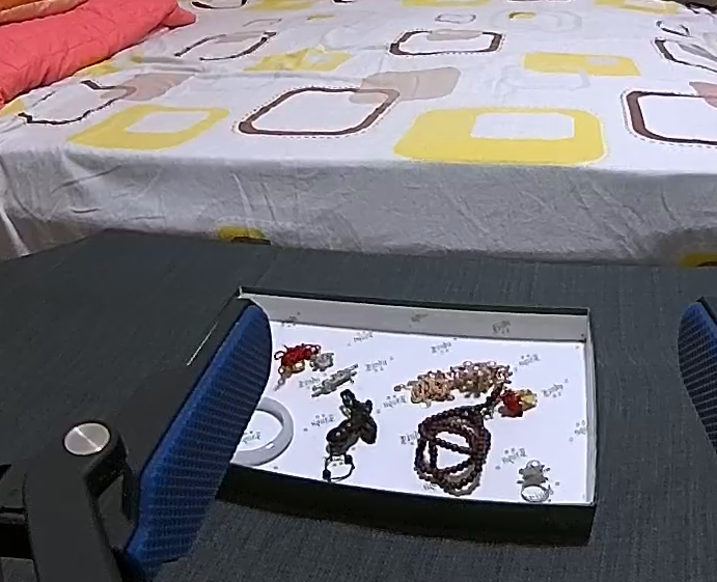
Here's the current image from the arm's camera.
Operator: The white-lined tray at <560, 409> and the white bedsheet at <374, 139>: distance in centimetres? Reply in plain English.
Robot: Around 46.8 centimetres, point to point.
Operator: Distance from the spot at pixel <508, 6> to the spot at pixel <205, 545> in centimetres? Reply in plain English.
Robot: Somewhere around 160.6 centimetres.
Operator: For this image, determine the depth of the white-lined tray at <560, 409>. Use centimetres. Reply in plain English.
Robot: About 47.3 centimetres.
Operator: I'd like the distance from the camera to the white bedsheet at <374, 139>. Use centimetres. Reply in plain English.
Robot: 81.5 centimetres or so.
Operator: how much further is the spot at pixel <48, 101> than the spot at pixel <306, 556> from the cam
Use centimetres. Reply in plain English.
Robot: 78.6 centimetres behind.
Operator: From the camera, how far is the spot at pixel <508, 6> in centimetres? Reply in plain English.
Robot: It's roughly 159.5 centimetres from the lens.
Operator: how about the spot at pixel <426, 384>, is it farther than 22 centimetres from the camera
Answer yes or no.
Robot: Yes.
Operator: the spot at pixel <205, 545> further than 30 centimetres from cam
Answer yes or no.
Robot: Yes.
